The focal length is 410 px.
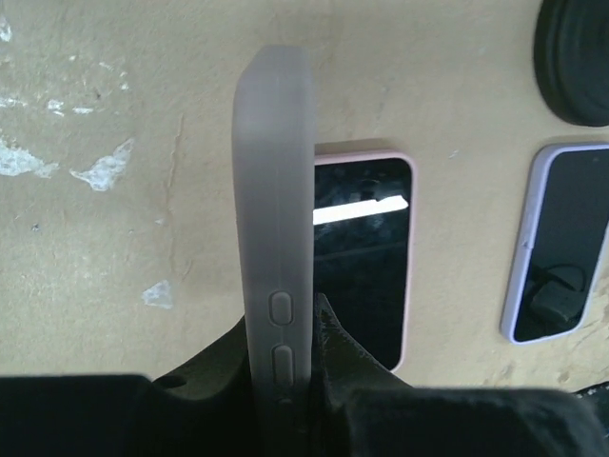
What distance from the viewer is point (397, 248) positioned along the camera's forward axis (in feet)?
0.796

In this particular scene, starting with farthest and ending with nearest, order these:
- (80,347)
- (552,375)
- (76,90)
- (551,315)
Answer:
1. (552,375)
2. (551,315)
3. (80,347)
4. (76,90)

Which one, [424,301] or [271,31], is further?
[424,301]

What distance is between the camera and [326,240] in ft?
0.743

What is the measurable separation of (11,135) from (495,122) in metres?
0.254

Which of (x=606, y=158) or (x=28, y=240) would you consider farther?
(x=606, y=158)

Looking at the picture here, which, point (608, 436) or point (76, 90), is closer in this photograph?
point (76, 90)

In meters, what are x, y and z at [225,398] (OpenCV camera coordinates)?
(-0.011, 0.025, 0.059)

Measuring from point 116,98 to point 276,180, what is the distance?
153mm

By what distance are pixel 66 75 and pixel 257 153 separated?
6.22 inches

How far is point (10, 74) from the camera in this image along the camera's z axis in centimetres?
17.1

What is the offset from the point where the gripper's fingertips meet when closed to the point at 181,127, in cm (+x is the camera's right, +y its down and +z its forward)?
(-5.5, -7.5, 4.8)

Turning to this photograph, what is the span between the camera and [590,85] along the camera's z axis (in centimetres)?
23.9

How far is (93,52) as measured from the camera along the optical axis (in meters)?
0.176

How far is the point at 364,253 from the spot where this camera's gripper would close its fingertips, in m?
0.098

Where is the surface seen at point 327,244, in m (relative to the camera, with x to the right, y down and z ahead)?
(0.013, 0.009, 0.227)

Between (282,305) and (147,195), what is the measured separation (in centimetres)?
14.9

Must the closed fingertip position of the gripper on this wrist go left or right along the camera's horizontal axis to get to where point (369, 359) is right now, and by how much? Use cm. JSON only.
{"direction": "right", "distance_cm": 1.7}

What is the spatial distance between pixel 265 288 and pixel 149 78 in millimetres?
150

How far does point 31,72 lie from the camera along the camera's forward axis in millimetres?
173

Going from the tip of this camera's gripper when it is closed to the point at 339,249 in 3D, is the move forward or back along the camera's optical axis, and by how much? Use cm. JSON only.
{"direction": "forward", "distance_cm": 8.3}

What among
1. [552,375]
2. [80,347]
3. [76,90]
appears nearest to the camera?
[76,90]

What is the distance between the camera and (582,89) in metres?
0.239

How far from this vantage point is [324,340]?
9.9 cm

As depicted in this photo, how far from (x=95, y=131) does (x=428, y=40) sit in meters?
0.174

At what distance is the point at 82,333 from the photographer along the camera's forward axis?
0.706 feet

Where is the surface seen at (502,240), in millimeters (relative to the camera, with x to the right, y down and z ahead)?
(139, 8, 280)
